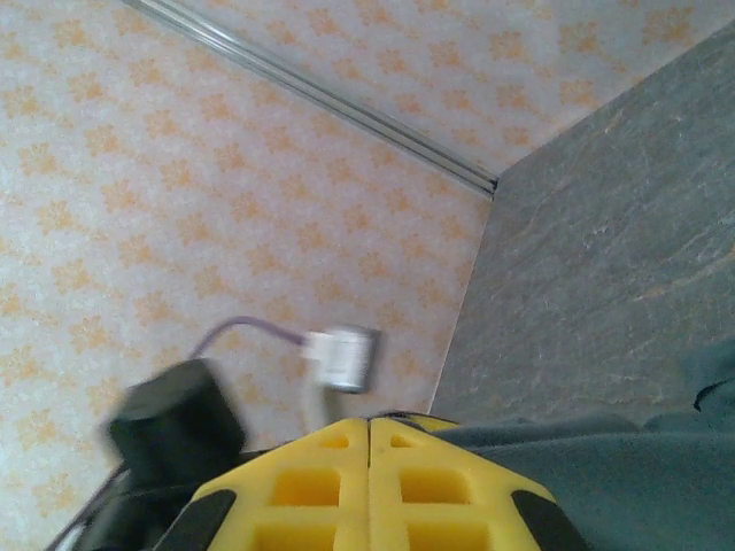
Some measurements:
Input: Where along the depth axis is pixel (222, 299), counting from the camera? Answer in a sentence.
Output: Pixel (222, 299) sits about 73.2 cm away.
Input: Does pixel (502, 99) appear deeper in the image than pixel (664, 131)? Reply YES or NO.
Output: YES
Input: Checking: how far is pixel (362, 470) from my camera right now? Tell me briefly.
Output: Maybe 7.0 cm.
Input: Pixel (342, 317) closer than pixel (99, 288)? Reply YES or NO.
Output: NO
